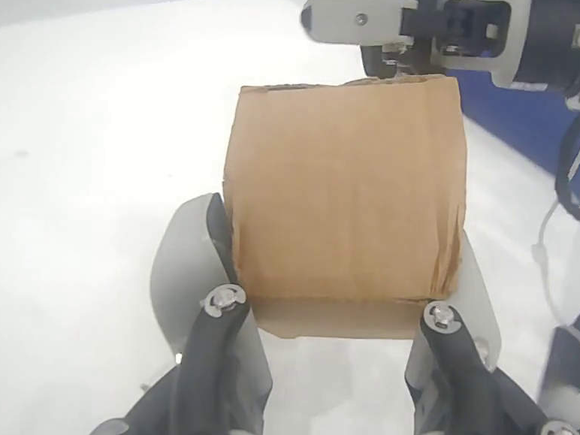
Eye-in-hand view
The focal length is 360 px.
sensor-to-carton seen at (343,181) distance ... 11.6 cm
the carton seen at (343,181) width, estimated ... 7.8 cm
